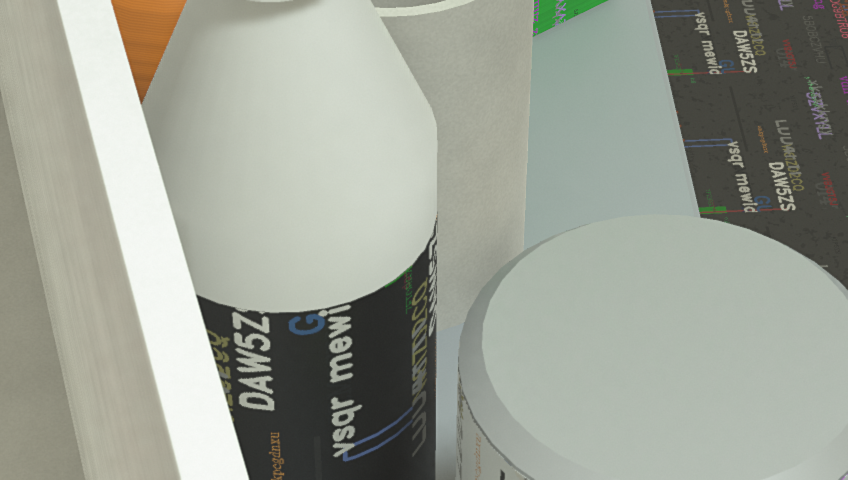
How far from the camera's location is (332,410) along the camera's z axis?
41.5cm

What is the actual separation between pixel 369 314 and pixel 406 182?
27mm

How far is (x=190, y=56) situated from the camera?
0.380m

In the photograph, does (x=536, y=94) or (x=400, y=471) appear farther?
(x=536, y=94)

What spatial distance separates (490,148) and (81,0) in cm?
24.6

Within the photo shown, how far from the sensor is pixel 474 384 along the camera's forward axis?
14.98 inches

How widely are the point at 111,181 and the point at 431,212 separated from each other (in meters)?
0.163

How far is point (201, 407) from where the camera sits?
0.223 metres

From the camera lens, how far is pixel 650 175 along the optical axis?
584mm

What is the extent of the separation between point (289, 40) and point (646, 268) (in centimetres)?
7.7

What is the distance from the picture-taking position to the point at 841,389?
1.235 feet

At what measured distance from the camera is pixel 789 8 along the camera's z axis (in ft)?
7.092

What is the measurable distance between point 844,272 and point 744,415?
154.8 cm

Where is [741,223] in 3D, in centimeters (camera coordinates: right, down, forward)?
(27.4, -1.4, 193.6)

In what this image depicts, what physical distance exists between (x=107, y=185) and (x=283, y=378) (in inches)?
6.40

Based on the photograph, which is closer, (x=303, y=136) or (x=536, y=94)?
(x=303, y=136)

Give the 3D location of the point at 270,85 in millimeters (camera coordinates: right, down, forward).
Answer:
(-26, -26, 375)

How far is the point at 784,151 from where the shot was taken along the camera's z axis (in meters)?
2.006

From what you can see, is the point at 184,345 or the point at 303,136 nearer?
the point at 184,345

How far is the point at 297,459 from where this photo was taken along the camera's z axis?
1.386 feet

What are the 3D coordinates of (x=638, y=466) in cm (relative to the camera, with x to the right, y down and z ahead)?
(3.5, 3.7, 36.4)

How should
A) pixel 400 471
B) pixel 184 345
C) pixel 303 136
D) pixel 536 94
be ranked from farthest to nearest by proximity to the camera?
pixel 536 94 > pixel 400 471 > pixel 303 136 > pixel 184 345

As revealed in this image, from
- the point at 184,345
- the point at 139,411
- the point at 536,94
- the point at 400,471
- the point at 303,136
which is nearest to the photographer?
the point at 184,345
